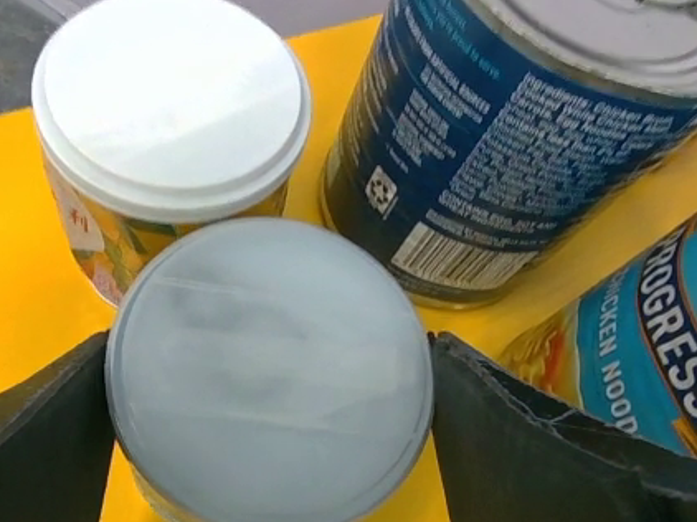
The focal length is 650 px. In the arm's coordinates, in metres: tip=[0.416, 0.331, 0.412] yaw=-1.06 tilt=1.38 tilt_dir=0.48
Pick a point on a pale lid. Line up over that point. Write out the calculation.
Pale lid: at (268, 364)
Going straight down, the gripper lands at: (272, 352)
Offset right in the image ≈ -0.004 m
Offset up in the image ≈ -0.011 m
Image right, in the arm's axes = (cos(yaw), sin(yaw)) = (cos(-1.06), sin(-1.06)) = (0.489, -0.872)
Image up, in the arm's axes = (-sin(yaw), cos(yaw)) = (0.872, 0.489)
Move = offset right × image right + offset up × image up = -0.004 × (0.489, -0.872) + (-0.011) × (0.872, 0.489) = (-0.012, -0.002) m
New position = tip + move = (0.416, 0.331) + (-0.012, -0.002) = (0.404, 0.329) m
Length of the move = √((-0.012)² + (-0.002)²) = 0.012 m
Lined up to begin with (within 0.02 m)? 0.012 < 0.02, so yes
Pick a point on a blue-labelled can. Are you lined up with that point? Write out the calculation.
Blue-labelled can: at (572, 22)
Going straight down, the gripper lands at: (272, 352)
Offset right in the image ≈ 0.053 m
Offset up in the image ≈ 0.054 m
Image right, in the arm's axes = (cos(yaw), sin(yaw)) = (cos(-1.06), sin(-1.06)) = (0.489, -0.872)
Image up, in the arm's axes = (-sin(yaw), cos(yaw)) = (0.872, 0.489)
Move = offset right × image right + offset up × image up = 0.053 × (0.489, -0.872) + 0.054 × (0.872, 0.489) = (0.073, -0.020) m
New position = tip + move = (0.416, 0.331) + (0.073, -0.020) = (0.489, 0.311) m
Length of the move = √(0.073² + (-0.020)²) = 0.076 m
Lined up (within 0.02 m)? 0.076 ≥ 0.02, so no
